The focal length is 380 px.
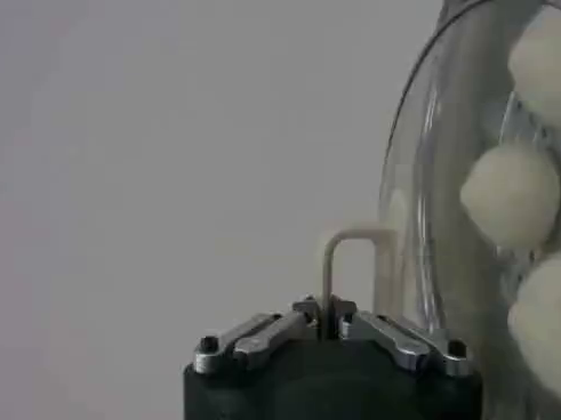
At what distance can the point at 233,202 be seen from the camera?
545 millimetres

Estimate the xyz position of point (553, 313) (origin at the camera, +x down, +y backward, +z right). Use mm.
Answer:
(51, -177, 135)

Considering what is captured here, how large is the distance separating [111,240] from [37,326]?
19.2cm

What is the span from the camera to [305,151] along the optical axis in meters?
0.525

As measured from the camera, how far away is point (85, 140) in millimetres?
551

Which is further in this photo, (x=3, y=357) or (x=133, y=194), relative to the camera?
(x=3, y=357)

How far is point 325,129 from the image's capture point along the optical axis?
0.517 metres

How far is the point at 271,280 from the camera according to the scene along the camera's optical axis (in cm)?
55.9

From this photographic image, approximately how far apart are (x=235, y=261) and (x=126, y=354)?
233 millimetres

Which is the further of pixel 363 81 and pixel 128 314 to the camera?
pixel 128 314

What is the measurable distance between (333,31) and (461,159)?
28.7 cm

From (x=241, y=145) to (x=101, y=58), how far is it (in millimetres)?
225

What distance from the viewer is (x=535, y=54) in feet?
0.635

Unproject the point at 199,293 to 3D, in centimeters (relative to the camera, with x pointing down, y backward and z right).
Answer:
(12.6, -57.3, -12.0)

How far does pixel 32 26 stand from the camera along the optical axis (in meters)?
0.531

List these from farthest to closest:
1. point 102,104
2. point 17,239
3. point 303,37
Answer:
point 17,239, point 102,104, point 303,37

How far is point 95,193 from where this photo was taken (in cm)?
56.3

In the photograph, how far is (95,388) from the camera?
61.3cm

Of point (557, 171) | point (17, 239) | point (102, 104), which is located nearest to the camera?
point (557, 171)

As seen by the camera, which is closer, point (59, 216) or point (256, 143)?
point (256, 143)

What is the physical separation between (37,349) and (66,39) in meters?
0.470

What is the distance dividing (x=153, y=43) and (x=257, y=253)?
32.3 cm

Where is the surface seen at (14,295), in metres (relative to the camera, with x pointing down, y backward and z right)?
(0.131, -0.602, -0.408)
